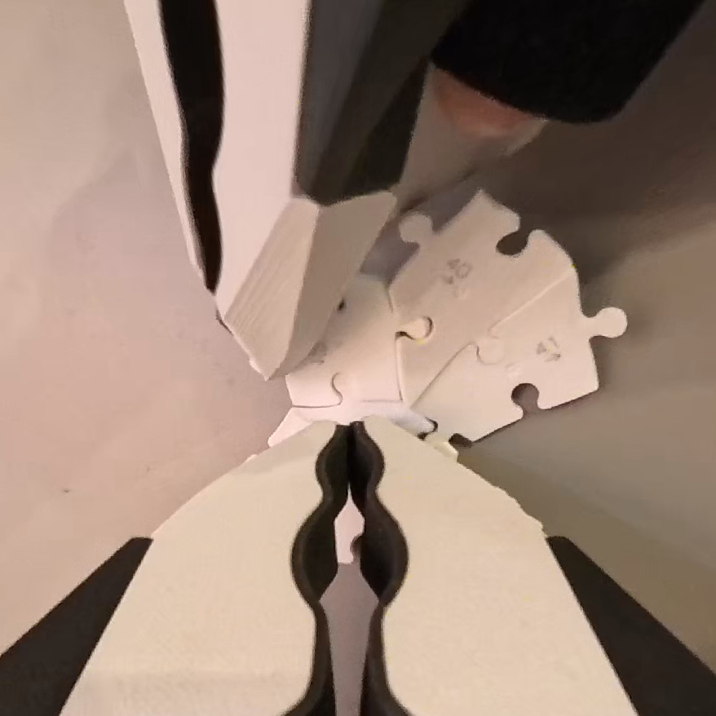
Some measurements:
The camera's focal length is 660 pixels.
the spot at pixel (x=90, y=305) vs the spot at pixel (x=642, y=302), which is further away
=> the spot at pixel (x=90, y=305)
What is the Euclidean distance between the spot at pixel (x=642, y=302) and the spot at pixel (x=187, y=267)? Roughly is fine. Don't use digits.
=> ten centimetres
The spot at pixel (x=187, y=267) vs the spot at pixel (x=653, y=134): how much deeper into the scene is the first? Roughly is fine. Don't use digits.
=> two centimetres
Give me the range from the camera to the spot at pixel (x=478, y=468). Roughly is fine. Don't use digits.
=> fourteen centimetres
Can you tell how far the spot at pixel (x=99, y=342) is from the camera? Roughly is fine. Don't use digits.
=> sixteen centimetres
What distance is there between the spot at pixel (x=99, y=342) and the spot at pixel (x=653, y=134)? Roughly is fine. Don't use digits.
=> thirteen centimetres
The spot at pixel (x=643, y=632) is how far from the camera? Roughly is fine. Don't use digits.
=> seven centimetres
